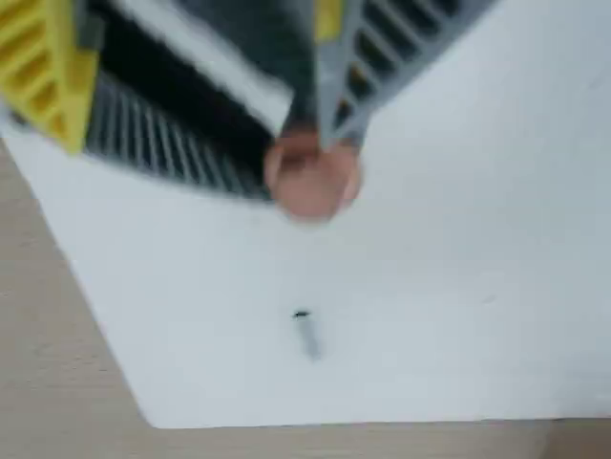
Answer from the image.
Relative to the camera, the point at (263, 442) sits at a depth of 30.4 centimeters.
